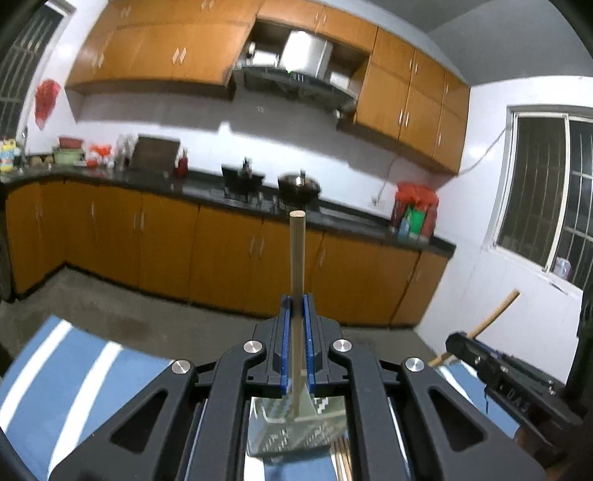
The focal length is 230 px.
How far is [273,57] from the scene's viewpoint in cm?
152.0

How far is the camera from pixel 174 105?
151.2cm

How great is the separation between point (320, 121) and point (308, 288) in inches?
52.71

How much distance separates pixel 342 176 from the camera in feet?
6.340

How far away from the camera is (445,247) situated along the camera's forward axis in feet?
5.774

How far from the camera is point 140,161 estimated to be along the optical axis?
1524 millimetres

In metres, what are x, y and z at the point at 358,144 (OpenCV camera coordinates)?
(0.541, -0.842, 1.879)

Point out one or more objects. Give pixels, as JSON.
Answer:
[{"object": "metal mesh utensil holder", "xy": [298, 431]}, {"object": "wooden chopstick", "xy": [297, 254]}]

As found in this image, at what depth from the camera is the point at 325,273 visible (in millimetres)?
1522

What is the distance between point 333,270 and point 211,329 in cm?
88.5

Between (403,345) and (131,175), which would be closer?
(131,175)

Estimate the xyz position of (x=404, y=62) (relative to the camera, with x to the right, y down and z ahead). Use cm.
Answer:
(87.8, -146.2, 133.9)

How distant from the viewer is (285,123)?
172.9 cm

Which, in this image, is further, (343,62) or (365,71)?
(343,62)

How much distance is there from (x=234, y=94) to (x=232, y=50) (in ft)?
1.433

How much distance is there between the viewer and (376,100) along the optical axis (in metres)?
1.427

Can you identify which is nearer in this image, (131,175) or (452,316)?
(131,175)

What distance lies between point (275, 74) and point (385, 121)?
0.864 m
